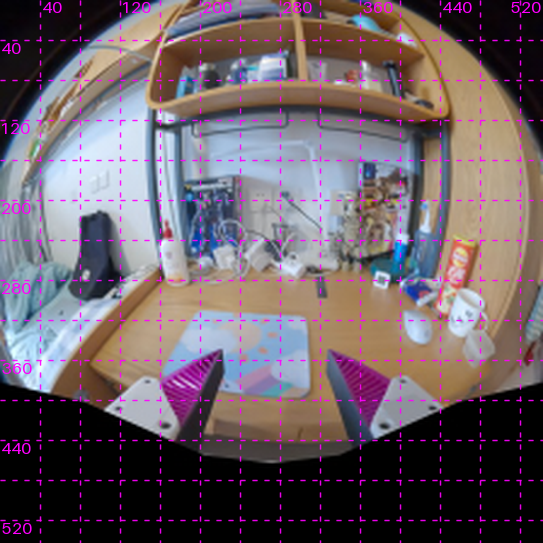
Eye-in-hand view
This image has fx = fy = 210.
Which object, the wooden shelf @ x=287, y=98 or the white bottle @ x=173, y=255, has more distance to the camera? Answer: The white bottle.
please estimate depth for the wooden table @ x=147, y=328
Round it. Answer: ~0.43m.
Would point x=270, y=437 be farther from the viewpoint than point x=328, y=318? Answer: No.
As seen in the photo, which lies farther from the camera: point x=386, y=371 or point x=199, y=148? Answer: Point x=199, y=148.
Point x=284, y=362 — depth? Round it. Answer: ~0.35m.
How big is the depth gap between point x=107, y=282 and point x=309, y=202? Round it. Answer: ~0.11m.
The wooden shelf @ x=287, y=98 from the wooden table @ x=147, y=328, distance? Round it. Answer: ~0.68m.
